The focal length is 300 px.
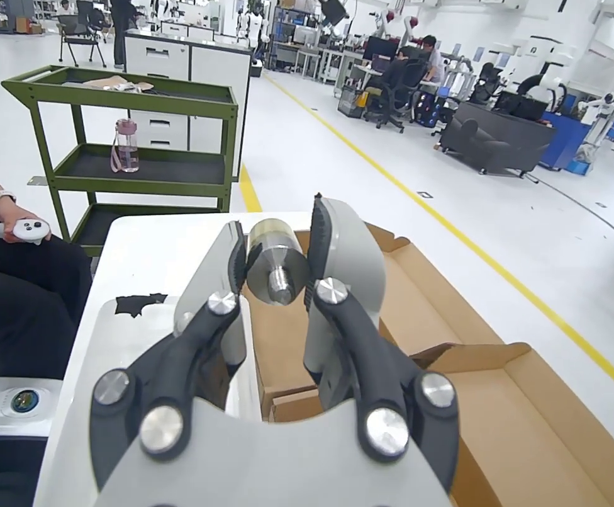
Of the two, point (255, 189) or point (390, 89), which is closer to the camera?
point (255, 189)

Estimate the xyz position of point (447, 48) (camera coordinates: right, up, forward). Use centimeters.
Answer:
(283.3, 409.9, 562.4)

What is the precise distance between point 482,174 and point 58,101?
151.34 inches

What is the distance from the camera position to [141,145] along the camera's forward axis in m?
1.763

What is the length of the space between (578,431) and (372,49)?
4777 mm

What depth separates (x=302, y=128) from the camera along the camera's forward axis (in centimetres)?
339.5

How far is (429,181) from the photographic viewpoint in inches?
113.99

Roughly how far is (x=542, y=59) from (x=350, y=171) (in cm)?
255.5

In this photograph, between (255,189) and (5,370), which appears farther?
(255,189)

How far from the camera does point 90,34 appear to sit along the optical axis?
3.618 metres

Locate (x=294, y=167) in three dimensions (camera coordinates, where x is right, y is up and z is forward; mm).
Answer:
(-113, 731, 2508)

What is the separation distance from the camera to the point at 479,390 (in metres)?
0.460

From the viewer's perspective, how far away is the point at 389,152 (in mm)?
3334

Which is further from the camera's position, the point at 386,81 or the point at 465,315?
the point at 386,81

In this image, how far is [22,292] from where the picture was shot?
57.6 centimetres

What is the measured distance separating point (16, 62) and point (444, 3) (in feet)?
24.327

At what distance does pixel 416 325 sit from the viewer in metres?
0.549
